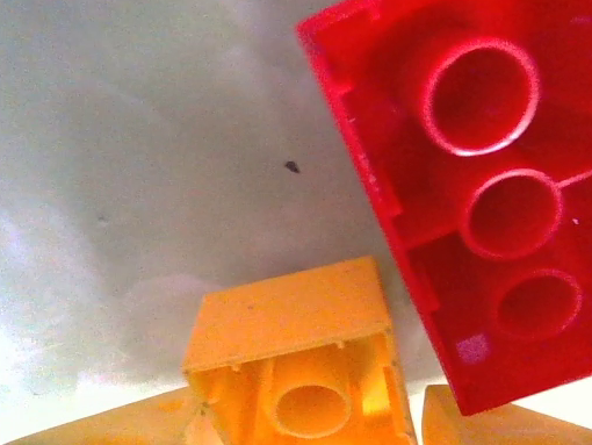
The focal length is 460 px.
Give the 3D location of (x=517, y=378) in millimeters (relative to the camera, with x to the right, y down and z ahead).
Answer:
(35, 24, 69)

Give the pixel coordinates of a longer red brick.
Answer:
(503, 189)

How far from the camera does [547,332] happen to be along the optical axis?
6.7cm

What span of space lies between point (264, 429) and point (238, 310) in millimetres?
24

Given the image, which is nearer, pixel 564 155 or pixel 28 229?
pixel 564 155

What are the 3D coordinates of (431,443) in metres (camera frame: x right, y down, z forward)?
(0.026, 0.042, 0.085)

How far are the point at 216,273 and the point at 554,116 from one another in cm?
6.1

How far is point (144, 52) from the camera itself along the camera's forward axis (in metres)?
0.07

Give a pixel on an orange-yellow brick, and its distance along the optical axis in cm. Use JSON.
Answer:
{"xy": [294, 341], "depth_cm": 6.6}

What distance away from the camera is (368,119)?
62mm

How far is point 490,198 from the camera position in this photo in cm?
6.3

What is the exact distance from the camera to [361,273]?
7.8cm

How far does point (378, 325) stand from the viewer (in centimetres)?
6.5

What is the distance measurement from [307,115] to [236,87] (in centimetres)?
1.2

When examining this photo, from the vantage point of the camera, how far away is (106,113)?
0.242ft

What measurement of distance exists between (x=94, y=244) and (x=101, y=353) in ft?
0.09

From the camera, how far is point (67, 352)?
0.10 m

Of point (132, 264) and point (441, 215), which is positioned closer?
point (441, 215)
